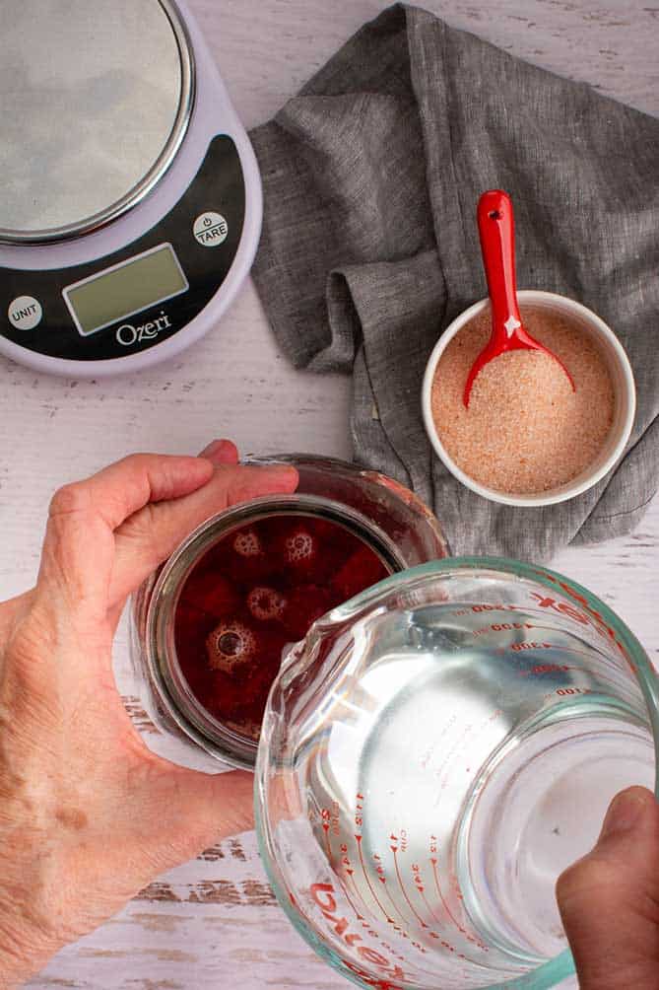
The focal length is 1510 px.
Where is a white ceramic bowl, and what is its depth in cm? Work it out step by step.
Position in the image: (620, 392)
Endpoints: (437, 456), (627, 358)
Span in the image = sqrt((627 - 437)^2 + (456 - 358)^2) = 214 px
Actual span ≈ 8.8 cm
Depth = focal length * actual span / span in the image = 1510 * 8.8 / 214 = 62.1 cm
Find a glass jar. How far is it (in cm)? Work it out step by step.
Position in the image: (164, 588)
Endpoints: (146, 704), (383, 475)
Span in the image = sqrt((383 - 146)^2 + (704 - 475)^2) = 330 px
Actual span ≈ 12.5 cm
Depth = focal length * actual span / span in the image = 1510 * 12.5 / 330 = 57.2 cm
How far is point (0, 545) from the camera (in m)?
0.677
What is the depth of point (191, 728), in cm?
55.7
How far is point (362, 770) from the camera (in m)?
0.516
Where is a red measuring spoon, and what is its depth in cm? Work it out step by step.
Position in the image: (501, 286)
Endpoints: (468, 407), (494, 189)
Span in the image = sqrt((494 - 468)^2 + (407 - 189)^2) = 220 px
Actual span ≈ 8.9 cm
Depth = focal length * actual span / span in the image = 1510 * 8.9 / 220 = 61.1 cm
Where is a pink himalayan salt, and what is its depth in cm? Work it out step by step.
Position in the image: (524, 406)
Endpoints: (437, 430), (612, 383)
Span in the image = sqrt((612 - 437)^2 + (430 - 383)^2) = 181 px
Actual span ≈ 7.6 cm
Depth = focal length * actual span / span in the image = 1510 * 7.6 / 181 = 63.4 cm
